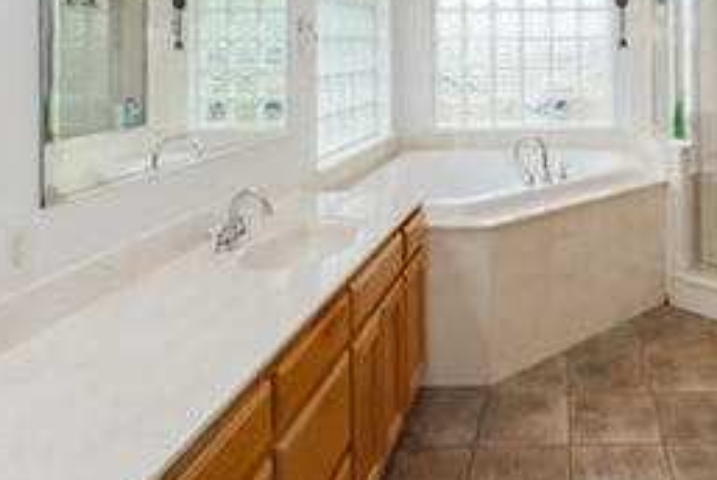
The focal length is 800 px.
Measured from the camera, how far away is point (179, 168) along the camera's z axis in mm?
2486

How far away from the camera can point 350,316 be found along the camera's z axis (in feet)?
7.21

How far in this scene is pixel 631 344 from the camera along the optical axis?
11.9ft

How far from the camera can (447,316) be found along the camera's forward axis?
3.38 meters

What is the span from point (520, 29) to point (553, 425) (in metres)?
2.71

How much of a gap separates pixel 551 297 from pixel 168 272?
1.83 m

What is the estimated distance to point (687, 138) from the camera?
155 inches

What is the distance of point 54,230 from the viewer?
197cm

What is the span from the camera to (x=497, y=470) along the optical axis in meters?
2.72

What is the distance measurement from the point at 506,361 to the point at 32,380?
7.07ft

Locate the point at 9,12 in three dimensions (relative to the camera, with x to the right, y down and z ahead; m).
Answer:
(-0.68, -0.47, 1.79)

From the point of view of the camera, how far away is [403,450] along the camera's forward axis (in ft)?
9.62

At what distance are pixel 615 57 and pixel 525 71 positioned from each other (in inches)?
22.4

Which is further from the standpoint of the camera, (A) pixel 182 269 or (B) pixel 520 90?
(B) pixel 520 90

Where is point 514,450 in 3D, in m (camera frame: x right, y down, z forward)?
(0.55, 0.71, 2.83)

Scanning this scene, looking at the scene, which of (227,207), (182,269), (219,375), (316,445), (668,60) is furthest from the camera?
(668,60)

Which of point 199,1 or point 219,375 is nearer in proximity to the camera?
point 219,375

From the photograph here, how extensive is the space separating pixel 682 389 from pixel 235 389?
87.7 inches

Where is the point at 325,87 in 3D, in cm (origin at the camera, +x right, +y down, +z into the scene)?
(-14, -72, 386)

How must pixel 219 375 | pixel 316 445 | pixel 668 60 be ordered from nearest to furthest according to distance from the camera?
pixel 219 375
pixel 316 445
pixel 668 60

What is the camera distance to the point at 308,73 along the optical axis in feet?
11.1

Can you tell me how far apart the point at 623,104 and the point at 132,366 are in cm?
374

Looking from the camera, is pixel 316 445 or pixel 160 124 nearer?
pixel 316 445
